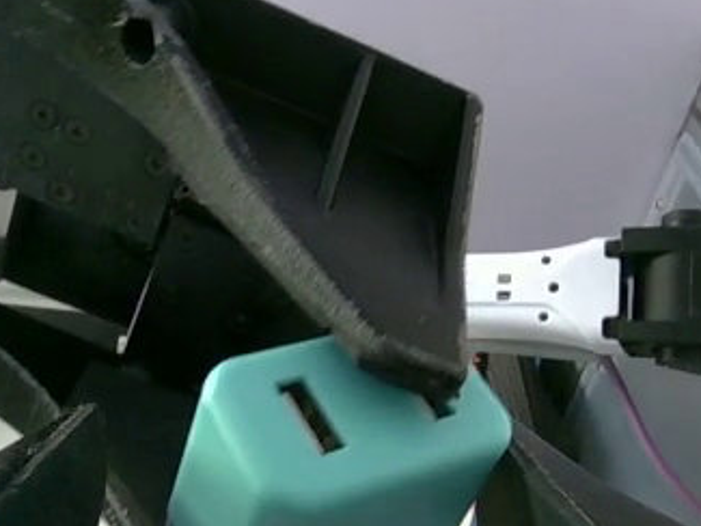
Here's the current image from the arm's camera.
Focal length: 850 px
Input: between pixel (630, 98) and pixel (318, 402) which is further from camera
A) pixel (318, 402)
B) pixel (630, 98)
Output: B) pixel (630, 98)
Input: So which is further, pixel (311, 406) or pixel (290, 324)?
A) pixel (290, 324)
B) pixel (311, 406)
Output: A) pixel (290, 324)
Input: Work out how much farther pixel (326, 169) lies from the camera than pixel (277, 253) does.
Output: 2.1 cm
